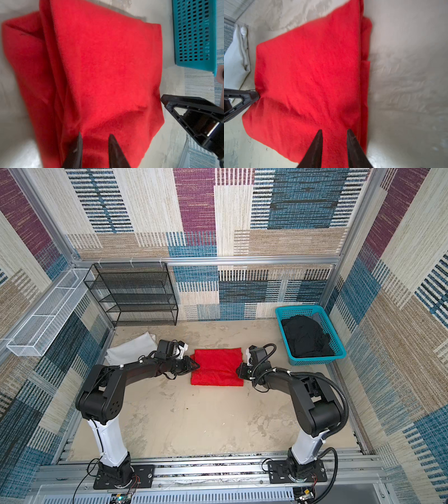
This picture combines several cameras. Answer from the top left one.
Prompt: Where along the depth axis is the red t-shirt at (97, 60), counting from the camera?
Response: 113 mm.

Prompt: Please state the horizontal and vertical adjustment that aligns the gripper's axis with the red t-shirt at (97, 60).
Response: 4 mm right / 48 mm up.

